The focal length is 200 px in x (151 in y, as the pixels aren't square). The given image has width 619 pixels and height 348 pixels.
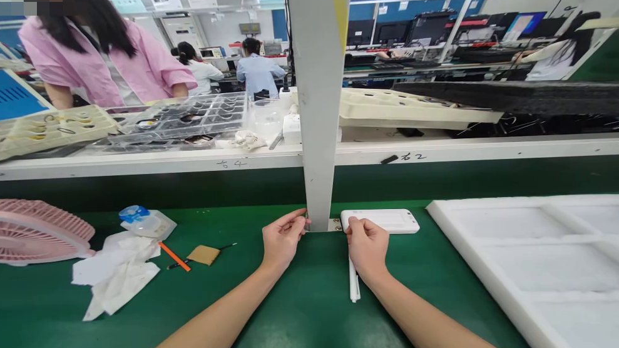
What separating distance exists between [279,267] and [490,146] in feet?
1.344

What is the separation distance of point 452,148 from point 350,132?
6.46 inches

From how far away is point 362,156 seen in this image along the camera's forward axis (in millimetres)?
298

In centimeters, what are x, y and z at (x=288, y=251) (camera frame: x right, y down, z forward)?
(-3.5, 16.6, 30.7)

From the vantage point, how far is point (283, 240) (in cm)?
31.1

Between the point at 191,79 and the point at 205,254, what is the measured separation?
1.091 meters

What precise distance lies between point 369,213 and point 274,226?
208 mm

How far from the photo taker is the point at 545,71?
7.758 feet

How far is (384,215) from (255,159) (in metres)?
0.305

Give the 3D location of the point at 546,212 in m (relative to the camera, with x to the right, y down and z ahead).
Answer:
(0.498, 0.109, 0.428)

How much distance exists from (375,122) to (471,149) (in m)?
0.167

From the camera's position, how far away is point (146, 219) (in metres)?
0.356

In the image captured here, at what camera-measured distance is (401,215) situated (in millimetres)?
416

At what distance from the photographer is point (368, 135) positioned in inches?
14.32

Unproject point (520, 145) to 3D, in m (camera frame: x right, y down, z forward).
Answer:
(0.320, -0.056, 0.316)

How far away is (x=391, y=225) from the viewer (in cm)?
39.0

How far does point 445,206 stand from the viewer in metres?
0.427

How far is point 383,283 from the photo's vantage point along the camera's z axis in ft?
0.920
